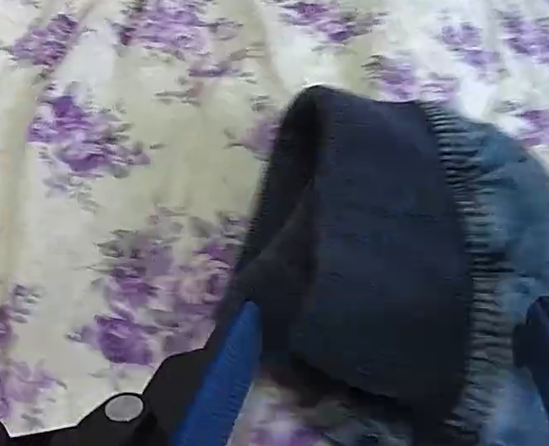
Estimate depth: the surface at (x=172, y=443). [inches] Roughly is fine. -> About 3 inches.
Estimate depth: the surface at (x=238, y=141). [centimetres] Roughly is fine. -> About 21 centimetres.
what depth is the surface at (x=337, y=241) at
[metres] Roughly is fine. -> About 0.14 metres.
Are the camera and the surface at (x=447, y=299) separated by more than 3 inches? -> Yep.
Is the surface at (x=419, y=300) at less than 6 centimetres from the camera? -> Nope.
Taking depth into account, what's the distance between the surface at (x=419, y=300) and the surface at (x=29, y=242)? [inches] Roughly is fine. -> About 5 inches.
